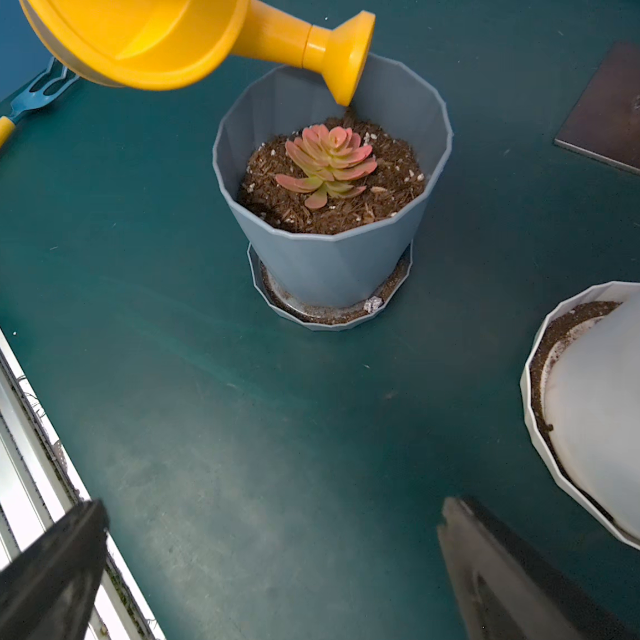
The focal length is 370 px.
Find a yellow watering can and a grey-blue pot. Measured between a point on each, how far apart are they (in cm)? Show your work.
Yellow watering can: pixel (150, 40), depth ≈ 16.1 cm
Grey-blue pot: pixel (335, 259), depth ≈ 21.7 cm
Gap across the image ≈ 12.0 cm
Depth gap = 21.7 − 16.1 = 5.6 cm
Straight-line distance = √(gap across the image² + depth gap²) = √(12.0² + 5.6²) = 13.2 cm
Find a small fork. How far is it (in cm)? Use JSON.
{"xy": [0, 134], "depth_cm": 47.1}
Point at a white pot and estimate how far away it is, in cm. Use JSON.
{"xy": [634, 438], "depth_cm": 17.8}
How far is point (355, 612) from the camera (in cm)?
23.6
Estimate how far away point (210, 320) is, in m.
0.333
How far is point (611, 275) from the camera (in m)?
0.292
